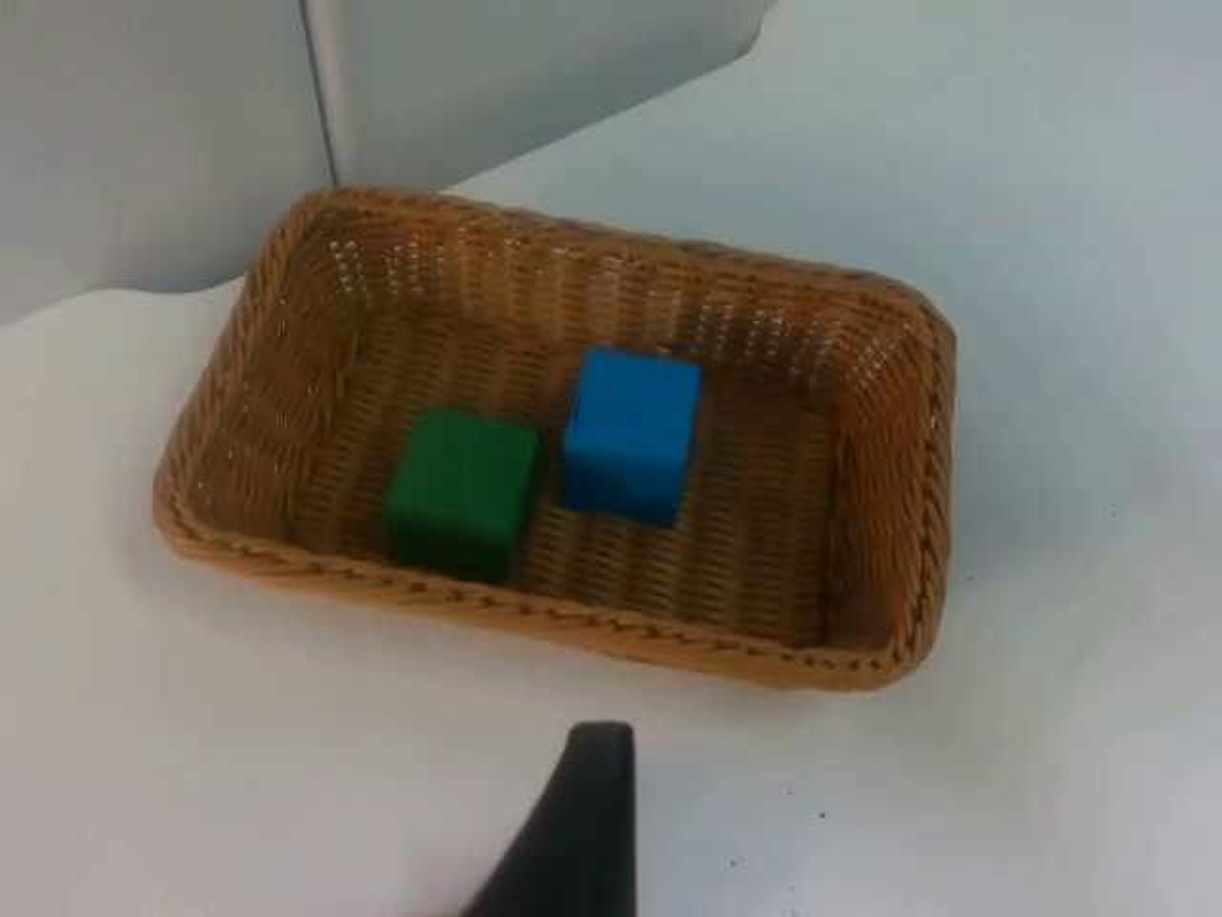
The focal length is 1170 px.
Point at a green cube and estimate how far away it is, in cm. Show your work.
Location: (461, 497)
Edge pixels: (394, 478), (529, 511)
Span in pixels = sqrt((529 - 394)^2 + (511 - 478)^2) = 139 px
Real span ≈ 5.3 cm
Distance = focal length * real span / span in pixels = 1170 * 5.3 / 139 = 44.6 cm
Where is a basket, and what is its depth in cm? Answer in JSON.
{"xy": [388, 304], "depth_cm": 54.6}
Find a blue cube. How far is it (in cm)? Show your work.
Location: (631, 430)
Edge pixels: (615, 513), (642, 355)
Span in pixels = sqrt((642 - 615)^2 + (513 - 355)^2) = 160 px
Real span ≈ 6.8 cm
Distance = focal length * real span / span in pixels = 1170 * 6.8 / 160 = 49.7 cm
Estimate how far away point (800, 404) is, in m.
0.540
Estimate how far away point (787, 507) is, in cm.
51.1
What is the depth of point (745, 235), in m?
0.611
